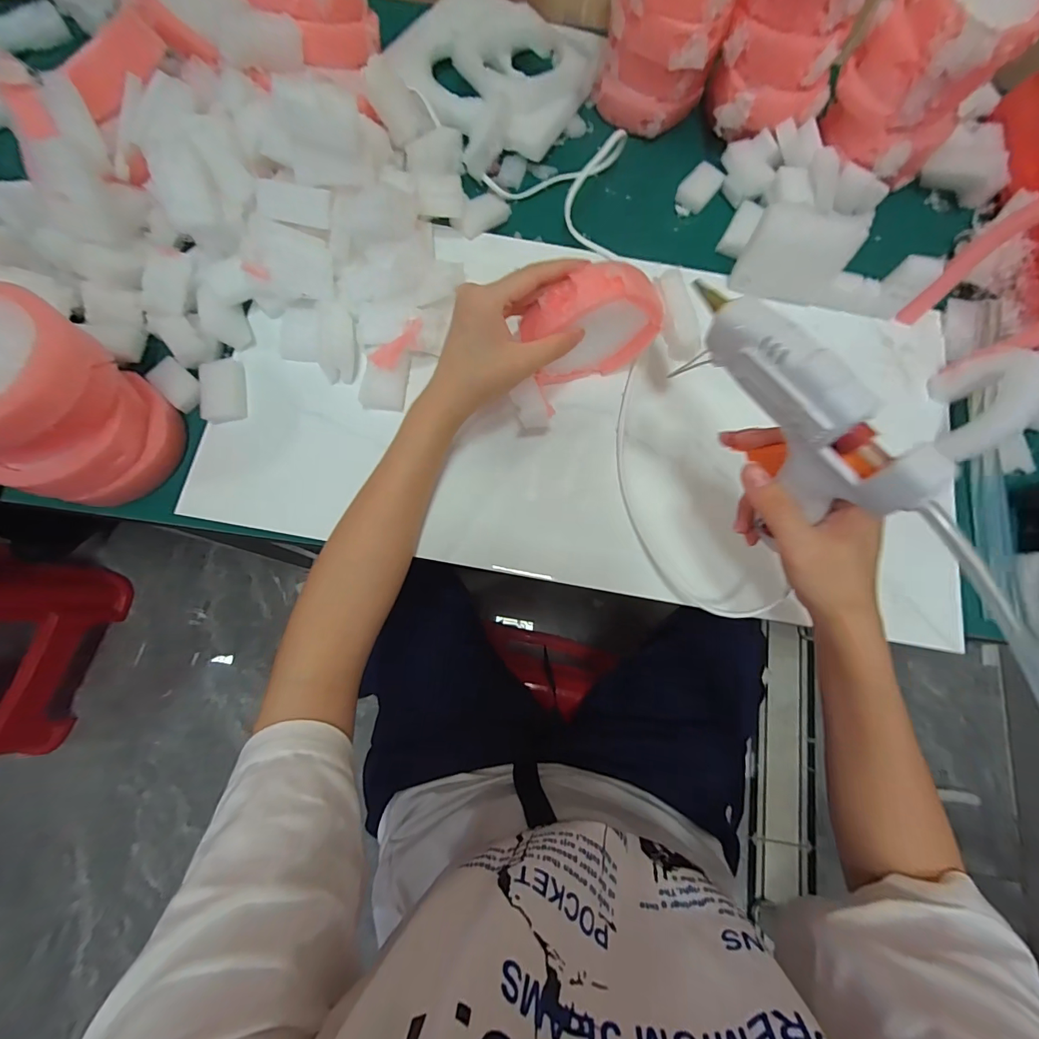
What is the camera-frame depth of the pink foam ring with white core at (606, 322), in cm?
31.8
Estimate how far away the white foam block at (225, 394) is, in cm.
35.0
